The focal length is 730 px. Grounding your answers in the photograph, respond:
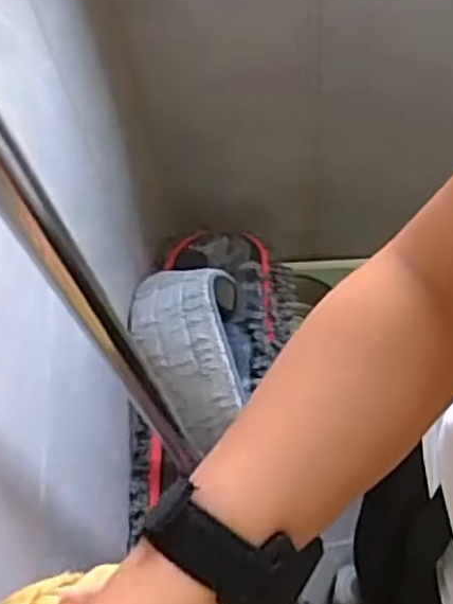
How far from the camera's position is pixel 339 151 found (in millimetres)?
1231

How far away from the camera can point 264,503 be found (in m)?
0.303

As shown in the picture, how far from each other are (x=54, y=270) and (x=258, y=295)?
0.644 metres

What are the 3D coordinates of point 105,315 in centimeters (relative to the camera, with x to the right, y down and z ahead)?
(-7.4, 0.6, 47.9)

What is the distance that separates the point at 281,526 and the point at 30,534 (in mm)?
323

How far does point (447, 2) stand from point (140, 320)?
600mm

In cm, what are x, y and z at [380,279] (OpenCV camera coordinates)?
(6.9, -1.0, 31.8)

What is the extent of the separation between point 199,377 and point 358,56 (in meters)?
0.513

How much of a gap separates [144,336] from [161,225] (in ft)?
1.145

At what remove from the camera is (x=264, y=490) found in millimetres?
303

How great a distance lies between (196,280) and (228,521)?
2.007 feet

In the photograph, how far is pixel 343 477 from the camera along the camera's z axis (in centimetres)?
30.9

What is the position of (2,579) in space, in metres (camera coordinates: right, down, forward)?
(-0.143, 0.179, 0.530)

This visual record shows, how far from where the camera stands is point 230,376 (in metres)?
0.851

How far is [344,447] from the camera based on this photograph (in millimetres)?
307

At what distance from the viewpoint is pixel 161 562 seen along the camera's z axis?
0.955ft

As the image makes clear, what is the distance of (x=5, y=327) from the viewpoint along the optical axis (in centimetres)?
53.7

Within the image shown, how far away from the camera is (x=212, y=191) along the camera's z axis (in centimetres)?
119.6
